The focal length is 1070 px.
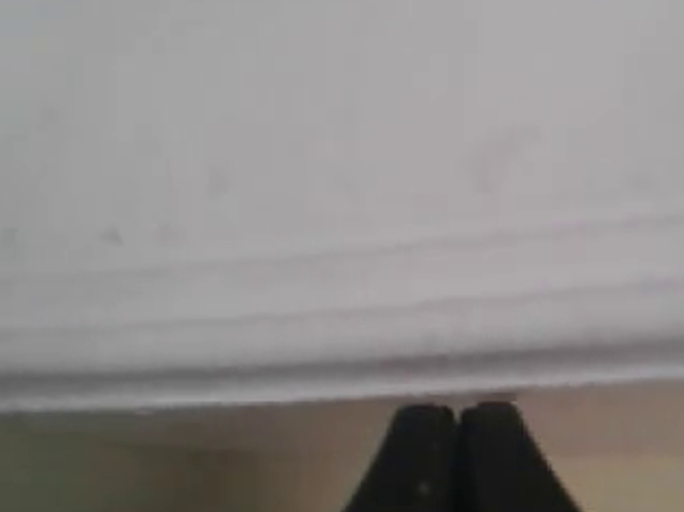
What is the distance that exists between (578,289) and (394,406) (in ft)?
0.240

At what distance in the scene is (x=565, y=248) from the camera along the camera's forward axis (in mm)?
114

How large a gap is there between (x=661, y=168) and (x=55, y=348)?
77 mm

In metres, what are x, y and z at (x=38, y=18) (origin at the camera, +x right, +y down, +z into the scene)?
(-0.045, -0.035, 0.163)

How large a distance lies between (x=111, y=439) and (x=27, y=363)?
0.066 meters

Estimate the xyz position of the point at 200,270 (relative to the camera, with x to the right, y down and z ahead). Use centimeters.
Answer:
(-1.7, 0.2, 13.3)

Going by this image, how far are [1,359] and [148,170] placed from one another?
3.0 cm

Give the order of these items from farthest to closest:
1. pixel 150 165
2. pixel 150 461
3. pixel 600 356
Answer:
pixel 150 461
pixel 150 165
pixel 600 356

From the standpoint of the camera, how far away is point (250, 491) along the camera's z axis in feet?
0.608

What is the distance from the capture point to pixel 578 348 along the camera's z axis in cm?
11.2

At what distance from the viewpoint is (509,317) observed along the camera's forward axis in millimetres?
114

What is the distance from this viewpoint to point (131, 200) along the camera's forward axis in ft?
0.466

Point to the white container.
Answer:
(467, 33)

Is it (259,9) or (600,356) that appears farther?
(259,9)

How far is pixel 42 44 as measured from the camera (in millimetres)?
160

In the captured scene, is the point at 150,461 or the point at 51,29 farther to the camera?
the point at 150,461

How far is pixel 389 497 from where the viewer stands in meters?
0.096

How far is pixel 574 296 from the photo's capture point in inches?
4.39
